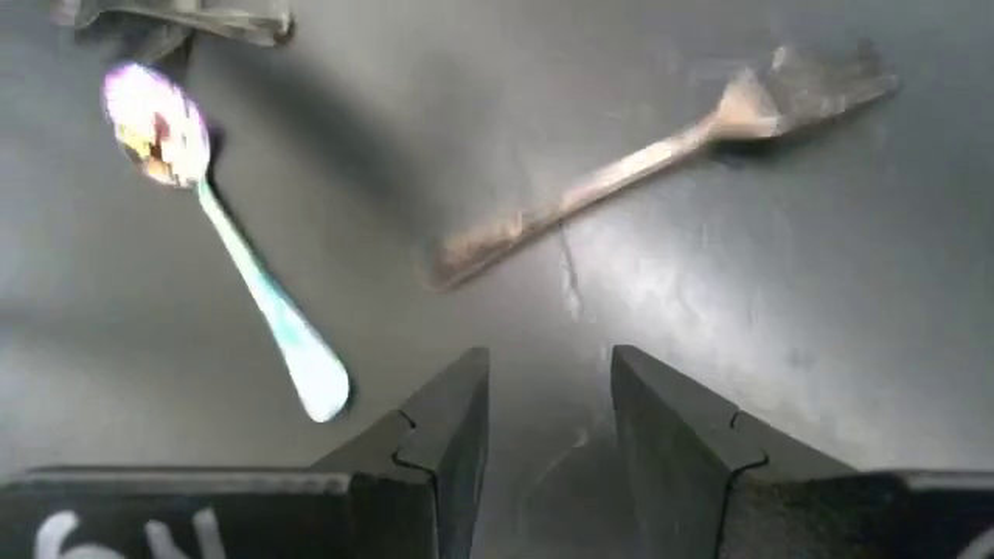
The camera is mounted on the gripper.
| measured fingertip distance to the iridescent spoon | 226 mm |
